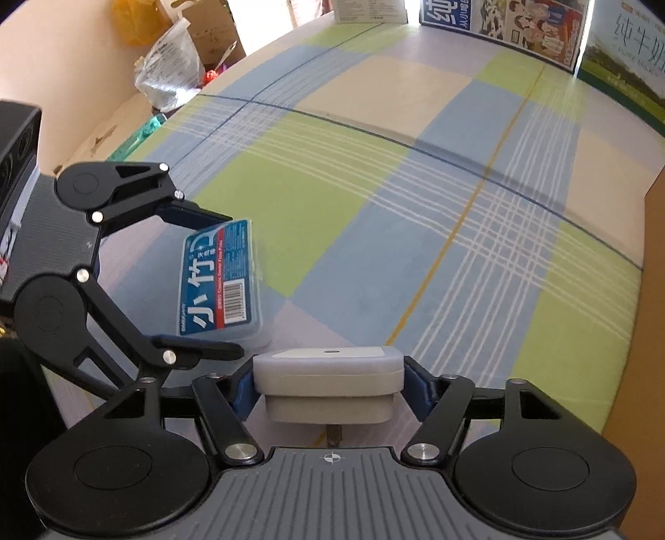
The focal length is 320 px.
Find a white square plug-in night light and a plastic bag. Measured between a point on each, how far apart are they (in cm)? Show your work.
White square plug-in night light: at (328, 384), depth ≈ 10.8 cm
Plastic bag: at (171, 67), depth ≈ 79.5 cm
Difference in the image plane ≈ 96.9 cm
Depth difference = 79.5 - 10.8 = 68.7 cm
Total distance = √(difference in the image plane² + depth difference²) = √(96.9² + 68.7²) = 118.8 cm
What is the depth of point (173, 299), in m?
0.224
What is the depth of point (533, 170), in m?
0.224
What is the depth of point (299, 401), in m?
0.112
